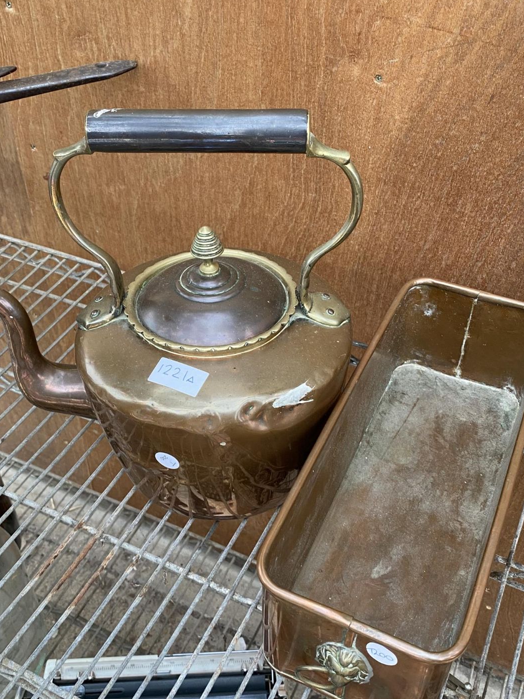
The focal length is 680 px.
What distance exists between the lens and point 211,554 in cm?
118

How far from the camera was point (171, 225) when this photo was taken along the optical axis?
2.75 ft

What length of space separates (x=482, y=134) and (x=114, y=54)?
1.29 ft

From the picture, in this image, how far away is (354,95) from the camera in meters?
0.65

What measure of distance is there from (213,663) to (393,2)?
0.75 m

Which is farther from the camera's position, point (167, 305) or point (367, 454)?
point (367, 454)

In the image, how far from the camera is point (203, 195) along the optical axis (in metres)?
0.79

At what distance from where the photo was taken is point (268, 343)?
53 centimetres

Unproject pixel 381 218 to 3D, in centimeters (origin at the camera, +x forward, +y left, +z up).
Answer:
(72, -12, 14)

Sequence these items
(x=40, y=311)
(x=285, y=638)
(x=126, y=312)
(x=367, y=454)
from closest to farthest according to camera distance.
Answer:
(x=285, y=638), (x=126, y=312), (x=367, y=454), (x=40, y=311)

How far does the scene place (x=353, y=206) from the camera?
1.72 ft

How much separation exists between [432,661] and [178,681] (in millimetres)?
203

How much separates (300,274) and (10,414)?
0.87 meters

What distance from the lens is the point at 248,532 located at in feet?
3.57

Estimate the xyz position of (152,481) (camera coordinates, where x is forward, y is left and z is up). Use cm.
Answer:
(58, 9, -11)

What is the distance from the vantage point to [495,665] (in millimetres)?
945

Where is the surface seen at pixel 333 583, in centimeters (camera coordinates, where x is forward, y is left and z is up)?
(57, -6, -20)

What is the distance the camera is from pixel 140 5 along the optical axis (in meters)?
0.69

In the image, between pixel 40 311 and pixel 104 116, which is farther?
pixel 40 311

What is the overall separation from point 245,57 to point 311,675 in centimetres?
56

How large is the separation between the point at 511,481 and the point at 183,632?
719 mm

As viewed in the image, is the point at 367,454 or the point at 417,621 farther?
the point at 367,454

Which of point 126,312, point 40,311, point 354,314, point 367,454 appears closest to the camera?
point 126,312
